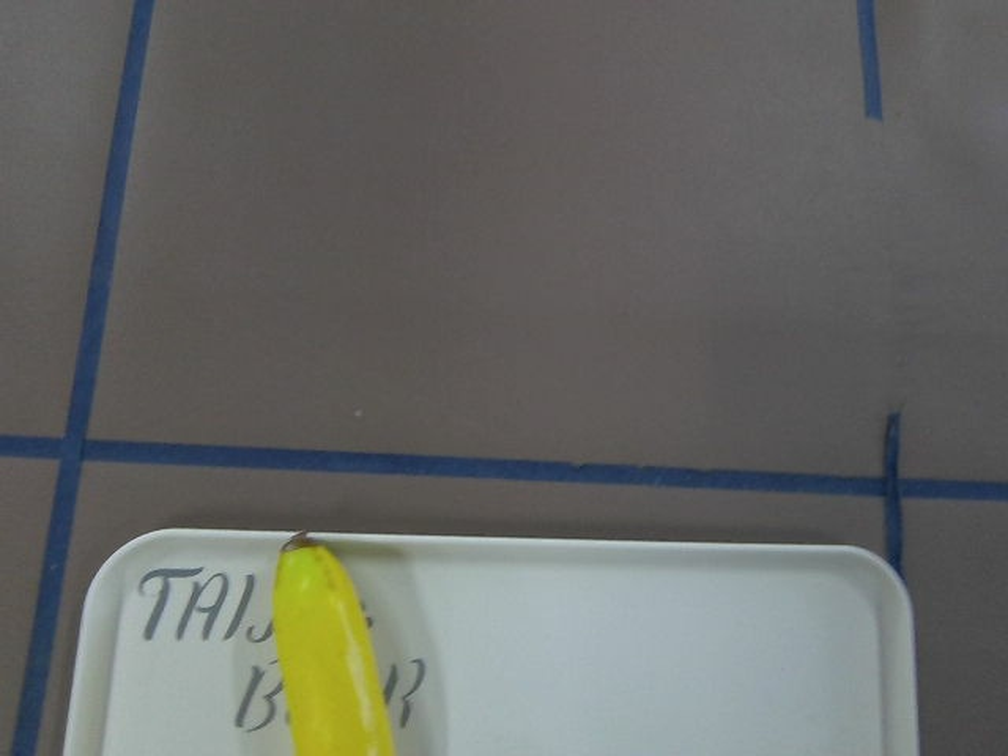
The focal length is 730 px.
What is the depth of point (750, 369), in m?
0.38
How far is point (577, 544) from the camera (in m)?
0.34
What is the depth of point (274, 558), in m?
0.33
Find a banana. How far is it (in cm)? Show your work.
Pixel: (320, 626)
Edge pixels: (280, 657), (369, 639)
Size in pixels = sqrt((369 - 280)^2 + (657 - 639)^2) = 91 px
True size: about 3.7 cm
Depth = focal length * true size / size in pixels = 730 * 3.7 / 91 = 29.7 cm
